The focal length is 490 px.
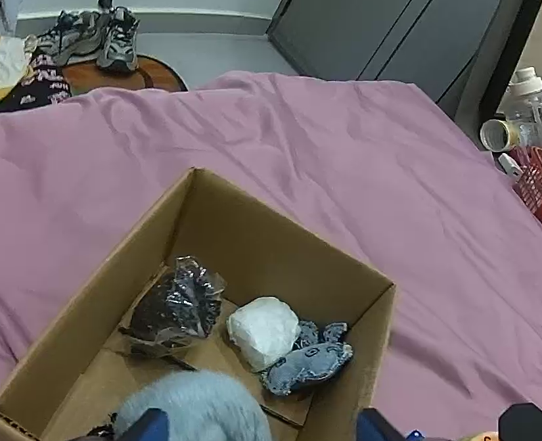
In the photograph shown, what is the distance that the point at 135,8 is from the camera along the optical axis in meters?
1.356

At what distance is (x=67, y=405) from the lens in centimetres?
25.2

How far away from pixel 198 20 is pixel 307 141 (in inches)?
46.46

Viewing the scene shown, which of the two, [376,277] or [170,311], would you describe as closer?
[170,311]

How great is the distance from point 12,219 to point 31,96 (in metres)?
0.644

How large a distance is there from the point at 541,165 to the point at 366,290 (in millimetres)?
522

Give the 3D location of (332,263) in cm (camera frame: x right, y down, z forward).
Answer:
(3.9, 2.7, 30.8)

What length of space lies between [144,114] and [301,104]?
0.200 metres

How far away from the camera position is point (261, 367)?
30.7 centimetres

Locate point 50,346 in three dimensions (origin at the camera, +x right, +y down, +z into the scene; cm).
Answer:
(-9.9, 5.3, 19.8)

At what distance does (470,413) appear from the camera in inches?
14.33

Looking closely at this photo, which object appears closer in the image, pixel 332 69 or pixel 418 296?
pixel 418 296

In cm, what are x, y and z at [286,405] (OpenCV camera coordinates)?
(1.0, 12.0, 30.4)

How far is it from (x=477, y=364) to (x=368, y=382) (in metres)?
0.196

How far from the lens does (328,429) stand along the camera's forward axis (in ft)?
0.828

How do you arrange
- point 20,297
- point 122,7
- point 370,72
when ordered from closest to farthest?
point 20,297 → point 122,7 → point 370,72

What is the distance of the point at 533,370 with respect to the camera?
0.438 metres

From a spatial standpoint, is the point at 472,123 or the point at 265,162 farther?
the point at 472,123

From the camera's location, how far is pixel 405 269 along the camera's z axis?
0.454 metres

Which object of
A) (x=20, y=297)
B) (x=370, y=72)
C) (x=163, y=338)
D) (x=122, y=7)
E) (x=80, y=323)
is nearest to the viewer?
(x=80, y=323)

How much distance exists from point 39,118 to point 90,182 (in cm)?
8.9

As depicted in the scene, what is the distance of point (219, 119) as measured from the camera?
49.0 centimetres

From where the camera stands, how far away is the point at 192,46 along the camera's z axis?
4.884 ft
